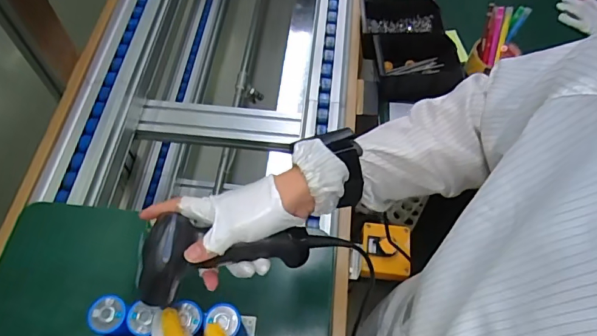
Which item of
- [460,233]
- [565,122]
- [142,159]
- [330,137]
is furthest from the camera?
[142,159]

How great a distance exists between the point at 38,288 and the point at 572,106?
650 millimetres

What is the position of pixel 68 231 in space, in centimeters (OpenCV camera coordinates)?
(-33.1, 9.1, 64.8)

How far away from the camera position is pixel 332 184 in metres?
0.41

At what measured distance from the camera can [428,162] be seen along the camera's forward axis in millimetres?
425

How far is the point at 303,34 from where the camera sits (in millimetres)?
1264

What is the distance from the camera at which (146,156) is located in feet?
3.41

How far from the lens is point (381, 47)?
755 mm

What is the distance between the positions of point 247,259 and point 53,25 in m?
0.55

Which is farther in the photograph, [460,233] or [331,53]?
[331,53]

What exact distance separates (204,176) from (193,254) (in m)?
0.72

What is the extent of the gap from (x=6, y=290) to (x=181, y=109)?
1.339 feet

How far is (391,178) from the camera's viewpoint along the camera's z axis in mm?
430

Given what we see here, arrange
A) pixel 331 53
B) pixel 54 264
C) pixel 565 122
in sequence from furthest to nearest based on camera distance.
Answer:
pixel 331 53 → pixel 54 264 → pixel 565 122

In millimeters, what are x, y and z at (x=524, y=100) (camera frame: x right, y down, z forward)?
(178, -53, 355)

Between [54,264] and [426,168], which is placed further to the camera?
[54,264]

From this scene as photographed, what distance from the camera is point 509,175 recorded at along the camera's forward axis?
309mm

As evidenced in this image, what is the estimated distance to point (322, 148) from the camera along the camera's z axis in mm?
416

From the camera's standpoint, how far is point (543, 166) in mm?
292

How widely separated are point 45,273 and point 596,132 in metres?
0.66

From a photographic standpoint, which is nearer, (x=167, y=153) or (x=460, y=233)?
(x=460, y=233)

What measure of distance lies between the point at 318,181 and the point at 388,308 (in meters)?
0.27

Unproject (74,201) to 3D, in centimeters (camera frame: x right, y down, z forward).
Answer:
(-42.1, 6.2, 84.7)
